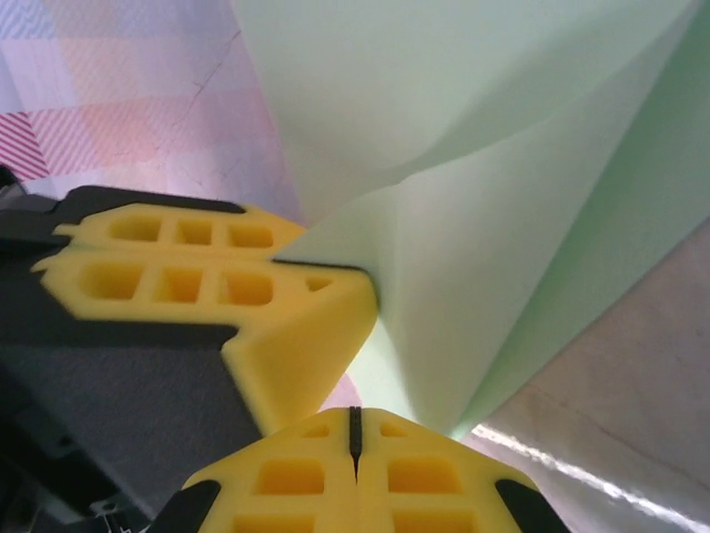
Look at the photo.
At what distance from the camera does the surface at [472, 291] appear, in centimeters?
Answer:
8.2 centimeters
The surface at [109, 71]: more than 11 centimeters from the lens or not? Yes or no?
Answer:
Yes
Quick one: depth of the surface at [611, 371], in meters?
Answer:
0.067 meters
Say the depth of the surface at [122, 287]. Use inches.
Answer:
3.3 inches
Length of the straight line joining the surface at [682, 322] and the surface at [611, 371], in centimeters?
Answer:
1.4 centimeters
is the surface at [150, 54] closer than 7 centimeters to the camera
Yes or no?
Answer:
No
